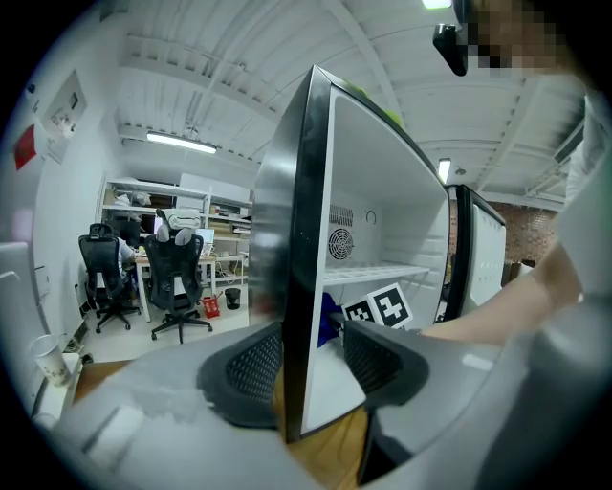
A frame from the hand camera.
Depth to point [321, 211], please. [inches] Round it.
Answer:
4 inches
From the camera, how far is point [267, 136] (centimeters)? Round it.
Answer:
223 centimeters
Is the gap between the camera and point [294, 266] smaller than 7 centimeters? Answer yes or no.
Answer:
no
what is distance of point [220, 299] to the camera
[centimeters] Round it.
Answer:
215 centimeters
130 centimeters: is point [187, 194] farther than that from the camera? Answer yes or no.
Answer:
yes
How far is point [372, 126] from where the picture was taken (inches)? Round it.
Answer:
5 inches
